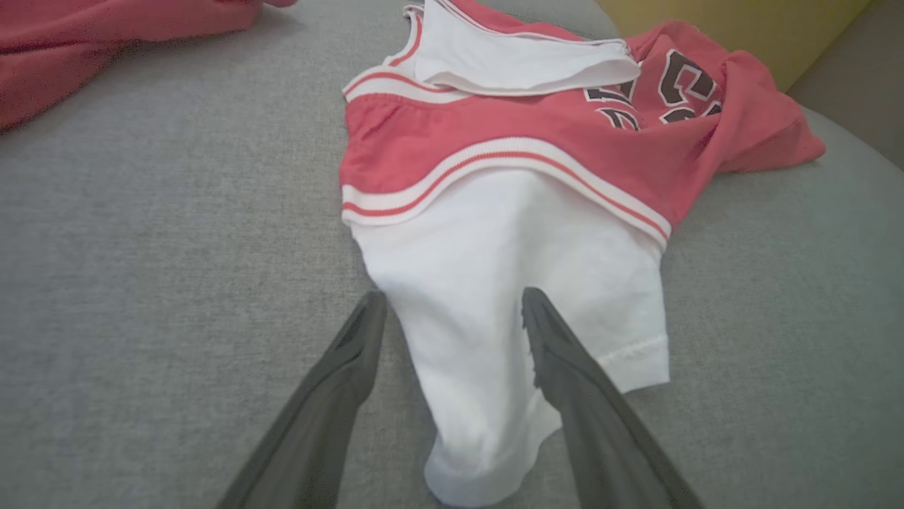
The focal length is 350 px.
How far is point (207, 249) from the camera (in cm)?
11.7
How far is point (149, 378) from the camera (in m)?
0.095
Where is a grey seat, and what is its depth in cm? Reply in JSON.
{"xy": [183, 278], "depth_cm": 11.1}
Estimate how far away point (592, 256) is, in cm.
12.9
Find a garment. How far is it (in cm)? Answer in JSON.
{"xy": [513, 193], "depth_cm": 11.7}
